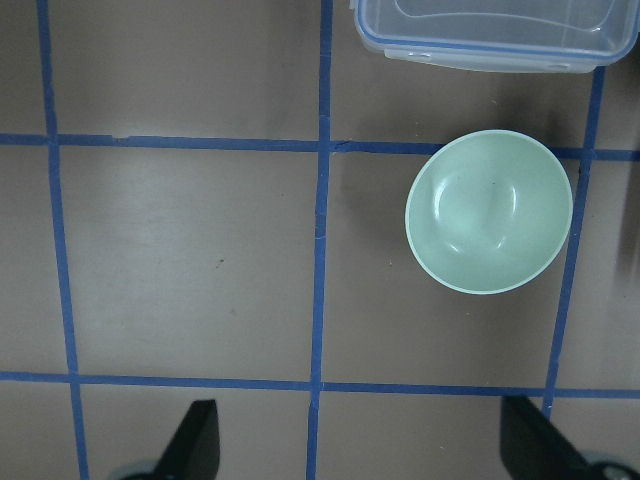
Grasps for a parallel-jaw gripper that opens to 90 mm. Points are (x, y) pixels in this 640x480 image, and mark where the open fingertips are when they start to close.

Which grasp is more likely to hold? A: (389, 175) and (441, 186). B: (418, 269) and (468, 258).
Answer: A

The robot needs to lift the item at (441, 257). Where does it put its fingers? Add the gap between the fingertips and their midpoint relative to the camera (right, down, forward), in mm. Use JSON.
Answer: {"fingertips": [[431, 285], [456, 242]], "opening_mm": 46, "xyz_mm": [111, 22, 426]}

